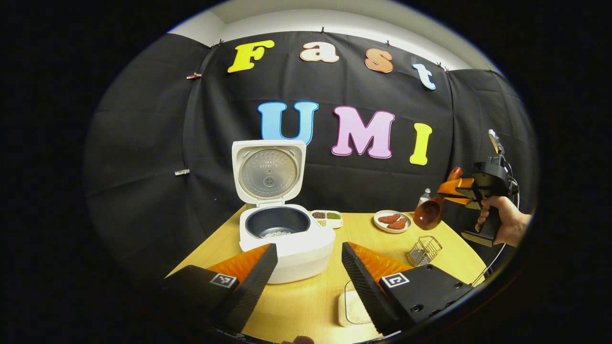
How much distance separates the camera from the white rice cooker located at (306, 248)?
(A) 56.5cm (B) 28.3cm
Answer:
(B) 28.3cm
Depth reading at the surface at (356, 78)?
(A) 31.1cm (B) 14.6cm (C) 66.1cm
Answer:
(C) 66.1cm
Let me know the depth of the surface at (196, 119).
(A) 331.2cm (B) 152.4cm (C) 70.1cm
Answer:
(C) 70.1cm
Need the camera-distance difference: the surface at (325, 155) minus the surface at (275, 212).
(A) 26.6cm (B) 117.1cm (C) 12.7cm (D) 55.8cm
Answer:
(A) 26.6cm
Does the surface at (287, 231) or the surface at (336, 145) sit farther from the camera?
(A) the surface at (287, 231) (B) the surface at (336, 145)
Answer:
(B) the surface at (336, 145)
